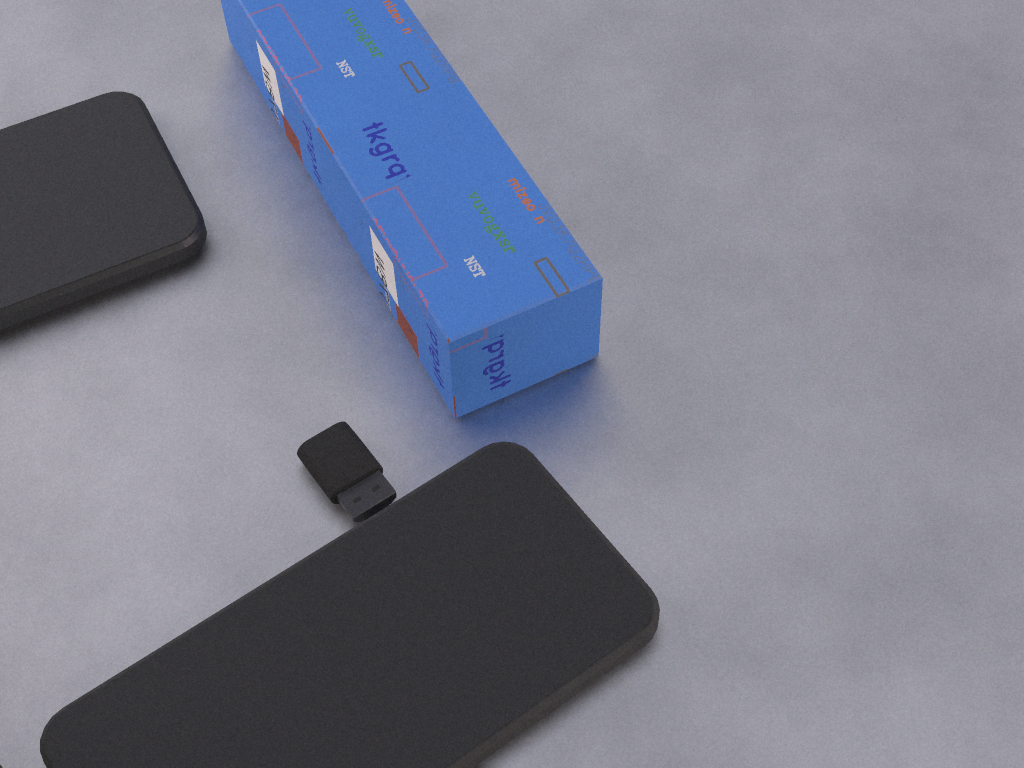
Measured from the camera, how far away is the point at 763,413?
0.423 m

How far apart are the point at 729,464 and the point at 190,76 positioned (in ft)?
0.772

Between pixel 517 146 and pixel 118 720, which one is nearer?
pixel 118 720

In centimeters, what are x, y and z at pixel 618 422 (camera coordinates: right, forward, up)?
(3.1, 42.2, -1.1)

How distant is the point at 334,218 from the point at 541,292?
0.320ft

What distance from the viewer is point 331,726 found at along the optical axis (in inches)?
14.27

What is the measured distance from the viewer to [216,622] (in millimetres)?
379

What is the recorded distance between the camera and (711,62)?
507 millimetres

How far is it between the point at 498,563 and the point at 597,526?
0.106 ft

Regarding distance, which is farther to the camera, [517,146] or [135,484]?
[517,146]

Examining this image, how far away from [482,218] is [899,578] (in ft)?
0.498

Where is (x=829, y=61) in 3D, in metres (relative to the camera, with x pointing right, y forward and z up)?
(0.110, 0.506, 0.112)

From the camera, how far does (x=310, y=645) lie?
1.230 ft

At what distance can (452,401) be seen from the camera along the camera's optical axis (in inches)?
16.41

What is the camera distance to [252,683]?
36.9 cm

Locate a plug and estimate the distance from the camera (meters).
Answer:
(347, 471), 0.404 meters

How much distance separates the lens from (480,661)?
0.372m

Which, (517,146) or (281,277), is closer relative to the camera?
(281,277)
